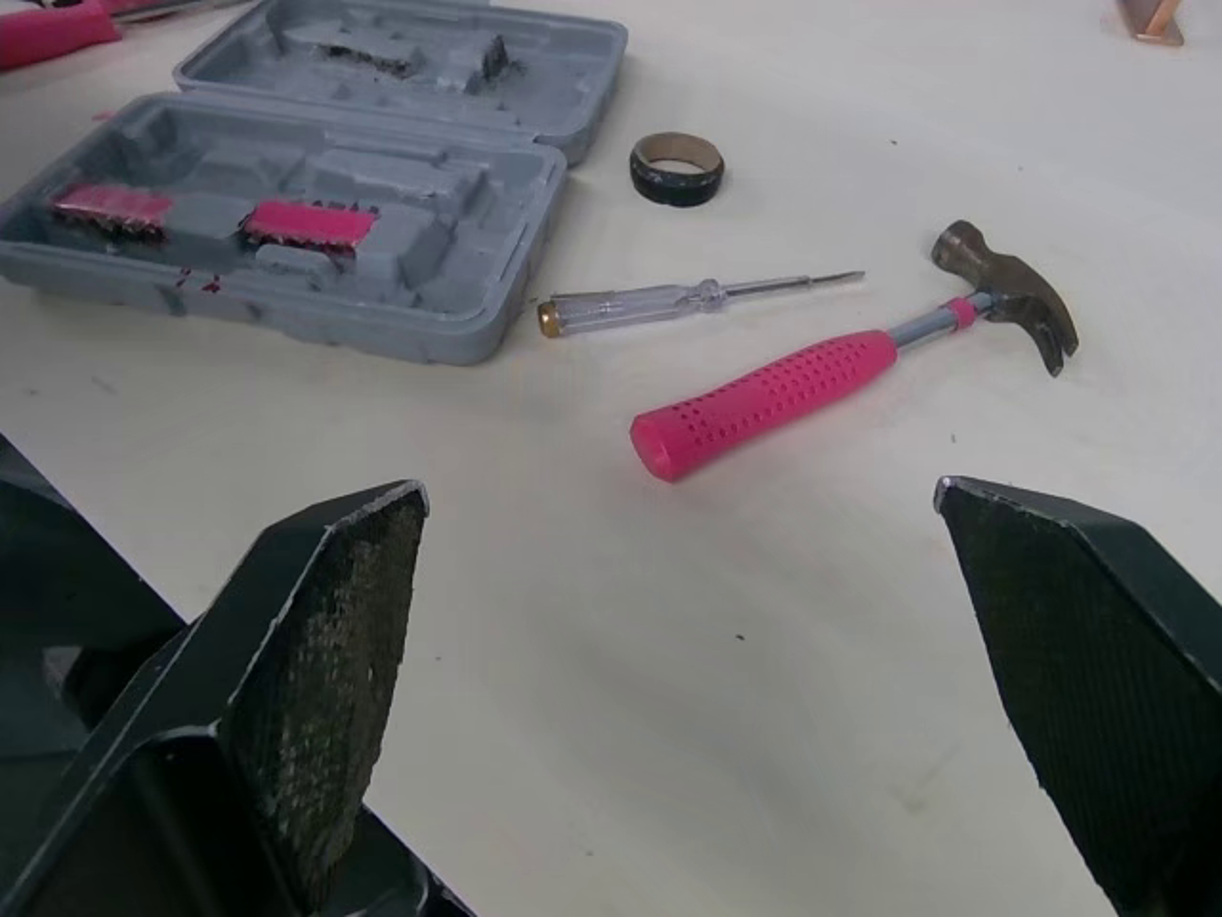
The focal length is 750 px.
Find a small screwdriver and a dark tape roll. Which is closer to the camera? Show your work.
Small screwdriver: pixel (569, 314), depth ≈ 27.1 cm
Dark tape roll: pixel (676, 190), depth ≈ 31.8 cm
Compare the depths: 27.1 < 31.8
Closer: small screwdriver
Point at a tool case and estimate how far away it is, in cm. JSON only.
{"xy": [346, 182], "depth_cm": 31.1}
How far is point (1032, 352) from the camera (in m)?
0.271
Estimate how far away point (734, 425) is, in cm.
23.5
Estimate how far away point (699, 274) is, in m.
0.293
